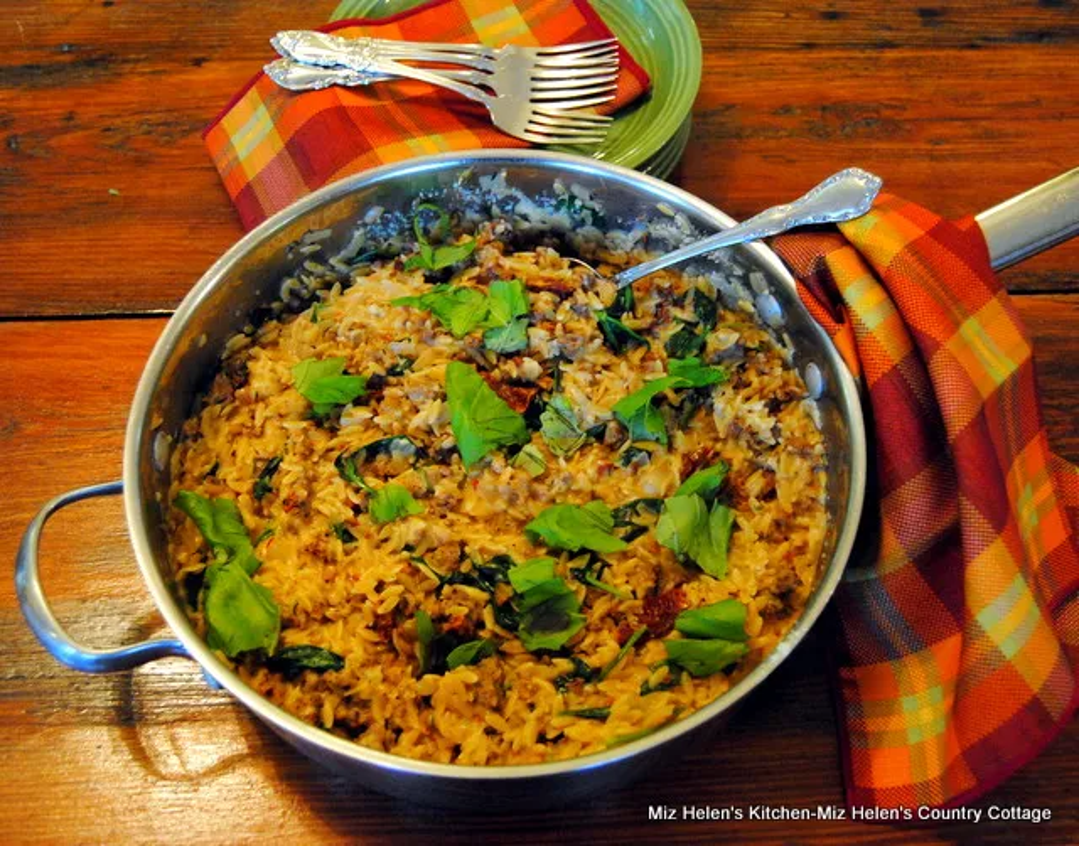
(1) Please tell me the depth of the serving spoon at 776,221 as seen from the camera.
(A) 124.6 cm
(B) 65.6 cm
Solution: B
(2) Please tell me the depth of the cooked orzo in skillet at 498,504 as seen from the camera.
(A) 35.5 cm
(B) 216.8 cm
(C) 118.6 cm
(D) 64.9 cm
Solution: D
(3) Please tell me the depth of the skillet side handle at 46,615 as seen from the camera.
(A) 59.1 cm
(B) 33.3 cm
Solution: A
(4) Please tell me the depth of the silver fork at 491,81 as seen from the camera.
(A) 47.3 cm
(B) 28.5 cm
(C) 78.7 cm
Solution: C
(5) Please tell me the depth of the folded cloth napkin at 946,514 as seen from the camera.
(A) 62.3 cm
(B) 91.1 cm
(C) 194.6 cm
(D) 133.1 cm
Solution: A
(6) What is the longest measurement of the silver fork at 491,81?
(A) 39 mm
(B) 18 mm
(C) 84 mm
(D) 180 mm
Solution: D
